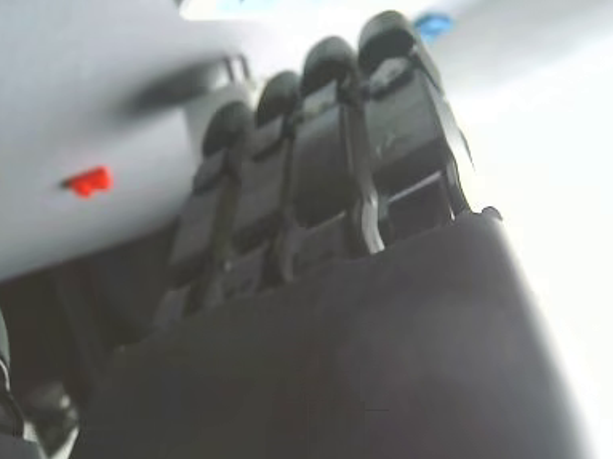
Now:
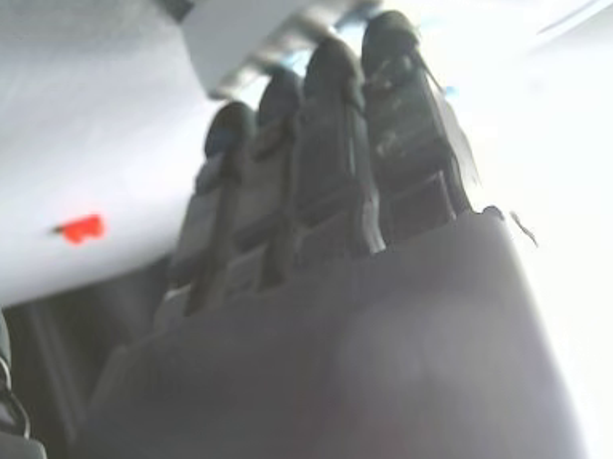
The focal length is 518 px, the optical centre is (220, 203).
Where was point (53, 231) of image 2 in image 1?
[61, 185]
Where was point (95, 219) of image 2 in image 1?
[101, 172]
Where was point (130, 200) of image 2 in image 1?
[132, 151]
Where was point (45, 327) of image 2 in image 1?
[66, 292]
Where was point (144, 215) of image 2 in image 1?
[150, 168]
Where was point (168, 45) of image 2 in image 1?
out of view
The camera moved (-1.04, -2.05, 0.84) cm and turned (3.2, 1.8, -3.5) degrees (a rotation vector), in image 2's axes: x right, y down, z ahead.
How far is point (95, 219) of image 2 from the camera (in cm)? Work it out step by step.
Match in image 1: (101, 172)
Lens distortion: small
Without the rotation = (101, 172) rotated by (-3.2, -1.8, 3.5) degrees = (85, 193)
Disparity in y = 193 - 219 = -26 px
Pixels from centre = 193 - 203 = -10 px
Depth = (focal length * move down - pixels from centre * move ahead) / disparity = (518 * (-2.05) - (-10) * 0.84) / (-26) = (-1061.9 - (-8.4)) / (-26) = -1053.5 / (-26) = 40.5 cm
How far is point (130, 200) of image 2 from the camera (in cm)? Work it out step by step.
Match in image 1: (132, 151)
Lens distortion: small
Without the rotation = (132, 151) rotated by (-3.2, -1.8, 3.5) degrees = (118, 174)
Disparity in y = 174 - 200 = -26 px
Pixels from centre = 174 - 203 = -29 px
Depth = (focal length * move down - pixels from centre * move ahead) / disparity = (518 * (-2.05) - (-29) * 0.84) / (-26) = (-1061.9 - (-24.36)) / (-26) = -1037.54 / (-26) = 39.9 cm
